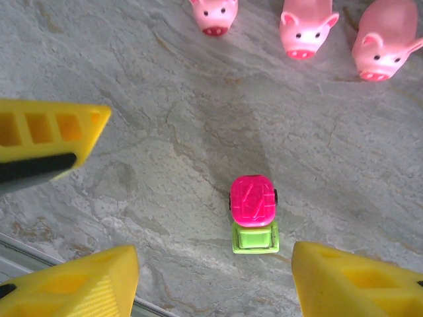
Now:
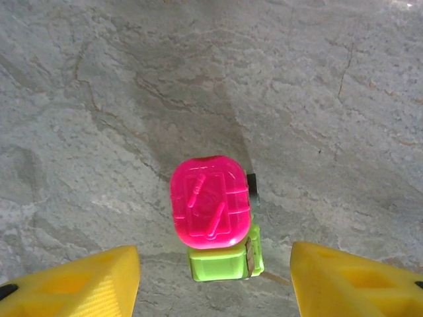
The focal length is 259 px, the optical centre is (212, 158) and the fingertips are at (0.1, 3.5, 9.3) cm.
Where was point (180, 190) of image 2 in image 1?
[238, 192]
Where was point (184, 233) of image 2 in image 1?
[238, 216]
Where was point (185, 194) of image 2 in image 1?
[240, 194]
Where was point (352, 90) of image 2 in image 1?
[336, 143]
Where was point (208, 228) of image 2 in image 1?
[253, 213]
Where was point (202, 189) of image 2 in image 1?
[250, 192]
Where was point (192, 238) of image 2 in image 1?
[243, 218]
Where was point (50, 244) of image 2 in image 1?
[134, 228]
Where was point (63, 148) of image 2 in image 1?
[152, 165]
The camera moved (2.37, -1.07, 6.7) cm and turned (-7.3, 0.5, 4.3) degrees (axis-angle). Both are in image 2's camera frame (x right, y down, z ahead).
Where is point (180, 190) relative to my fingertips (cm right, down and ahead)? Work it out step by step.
Same point in image 1: (238, 192)
Lens distortion: small
Corrected for the turn = (238, 192) rotated by (7.3, -0.5, -4.3) degrees = (237, 157)
Shift in x = 237 − 180 = 57 px
Pixels from centre = 237 − 212 = 25 px
Depth = (focal length × move right − pixels from centre × move ahead) ÷ shift = (259 × 2.37 − 25 × 6.7) ÷ 57 = (613.83 − 167.5) ÷ 57 = 446.33 ÷ 57 = 7.8 cm
Right of the camera = (x − centre x) × depth ÷ focal length = (180 − 212) × 7.8 ÷ 259 = -1.0 cm
Down from the camera = (y − centre y) × depth ÷ focal length = (190 − 158) × 7.8 ÷ 259 = 1.0 cm
Offset = (right, down, depth) − fingertips = (-1.0, 1.0, 7.8) − (0.1, 3.5, 9.3) = (-1.1, -2.5, -1.5) cm
Between the fingers? no
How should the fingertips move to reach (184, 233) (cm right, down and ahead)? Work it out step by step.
Same point in image 1: (238, 216)
Lens distortion: small
Corrected for the turn = (238, 216) rotated by (7.3, -0.5, -4.3) degrees = (238, 180)
Shift in x = 238 − 184 = 54 px
Pixels from centre = 238 − 212 = 26 px
Depth = (focal length × move right − pixels from centre × move ahead) ÷ shift = (259 × 2.37 − 26 × 6.7) ÷ 54 = (613.83 − 174.2) ÷ 54 = 439.63 ÷ 54 = 8.1 cm
Right of the camera = (x − centre x) × depth ÷ focal length = (184 − 212) × 8.1 ÷ 259 = -0.9 cm
Down from the camera = (y − centre y) × depth ÷ focal length = (233 − 158) × 8.1 ÷ 259 = 2.3 cm
Offset = (right, down, depth) − fingertips = (-0.9, 2.3, 8.1) − (0.1, 3.5, 9.3) = (-1.0, -1.2, -1.2) cm
Between the fingers? maybe
